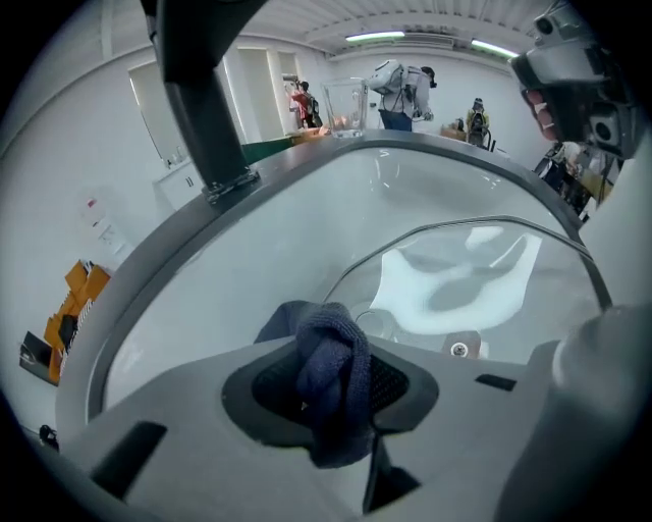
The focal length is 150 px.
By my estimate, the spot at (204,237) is 8.5 cm from the camera.
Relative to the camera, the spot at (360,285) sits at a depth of 21.2 cm.
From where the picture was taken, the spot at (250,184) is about 12.1 cm away.
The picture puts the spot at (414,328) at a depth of 16.4 cm.
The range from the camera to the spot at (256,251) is 11.4 cm.
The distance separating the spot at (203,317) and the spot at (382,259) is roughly 22.8 cm.
